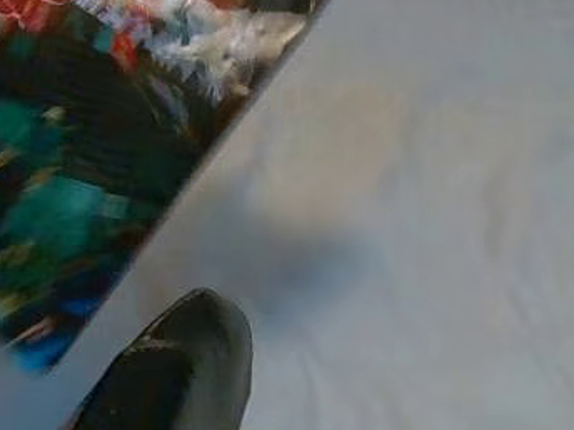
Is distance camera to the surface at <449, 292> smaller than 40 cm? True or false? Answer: true
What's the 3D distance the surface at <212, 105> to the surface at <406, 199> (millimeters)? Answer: 200 mm
